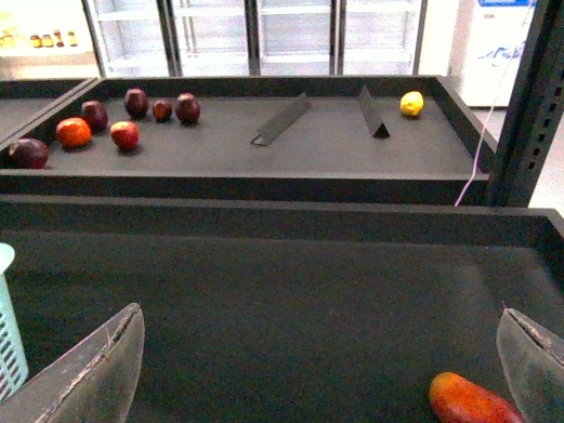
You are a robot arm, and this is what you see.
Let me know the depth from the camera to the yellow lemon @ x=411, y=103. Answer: 129.7 cm
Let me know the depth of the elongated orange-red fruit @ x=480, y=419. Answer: 45.2 cm
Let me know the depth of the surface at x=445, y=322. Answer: 63.0 cm
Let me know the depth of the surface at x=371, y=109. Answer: 129.2 cm
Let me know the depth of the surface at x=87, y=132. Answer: 118.2 cm
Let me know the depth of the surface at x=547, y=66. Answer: 65.7 cm
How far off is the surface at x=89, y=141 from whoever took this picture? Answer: 119.4 cm
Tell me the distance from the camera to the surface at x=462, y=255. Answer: 76.5 cm
